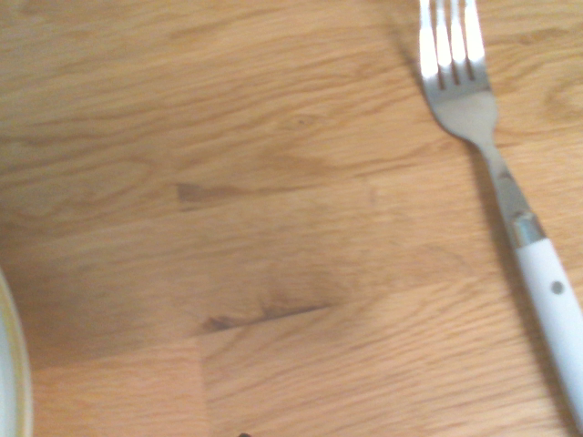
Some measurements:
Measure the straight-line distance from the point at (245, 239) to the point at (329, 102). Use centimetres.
6.8
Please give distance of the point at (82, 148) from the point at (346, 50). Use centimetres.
11.7
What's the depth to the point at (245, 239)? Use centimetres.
21.9
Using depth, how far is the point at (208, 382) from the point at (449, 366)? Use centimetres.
9.2
